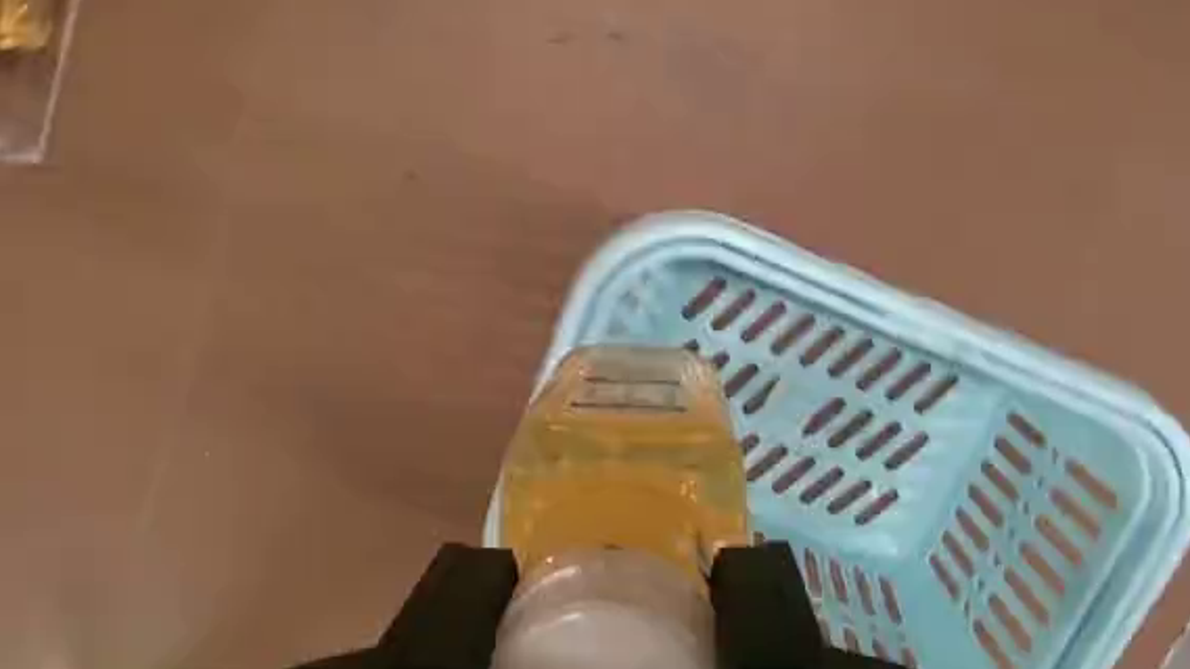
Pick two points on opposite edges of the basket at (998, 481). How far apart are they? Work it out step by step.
Actual size ≈ 33.0 cm
Edges: (579, 276), (1149, 612)
Size in pixels = sqrt((1149 - 579)^2 + (612 - 276)^2) = 662 px
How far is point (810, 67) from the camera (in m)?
0.52
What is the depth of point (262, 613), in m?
0.62
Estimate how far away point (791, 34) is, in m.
0.51
